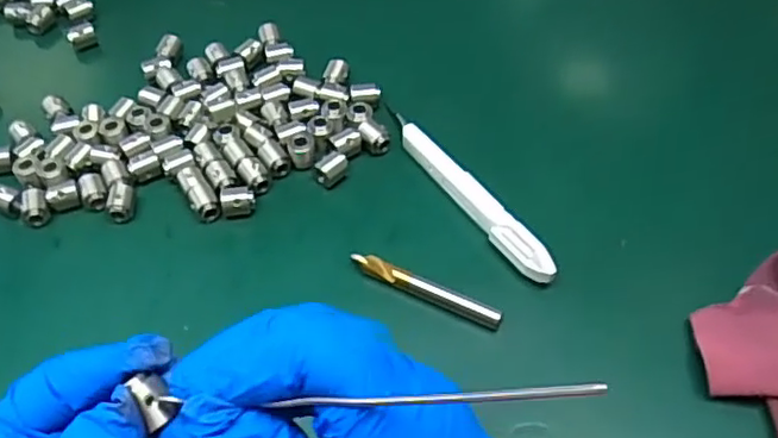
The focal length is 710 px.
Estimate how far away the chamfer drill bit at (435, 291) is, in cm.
36.5
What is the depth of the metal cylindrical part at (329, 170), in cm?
41.5
